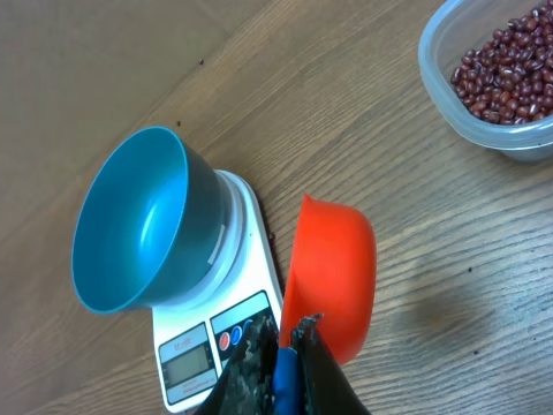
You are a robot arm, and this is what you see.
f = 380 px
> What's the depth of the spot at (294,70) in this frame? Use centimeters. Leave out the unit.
41.1
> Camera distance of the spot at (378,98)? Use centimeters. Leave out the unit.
33.1
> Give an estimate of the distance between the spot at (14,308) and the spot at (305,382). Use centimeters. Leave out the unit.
77.0
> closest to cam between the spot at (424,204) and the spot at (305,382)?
spot at (305,382)
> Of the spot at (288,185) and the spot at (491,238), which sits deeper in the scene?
spot at (288,185)
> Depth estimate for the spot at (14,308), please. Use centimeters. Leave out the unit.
66.7
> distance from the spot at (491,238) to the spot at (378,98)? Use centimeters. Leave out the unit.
15.7
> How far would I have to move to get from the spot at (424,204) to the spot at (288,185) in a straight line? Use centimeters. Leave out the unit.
13.5
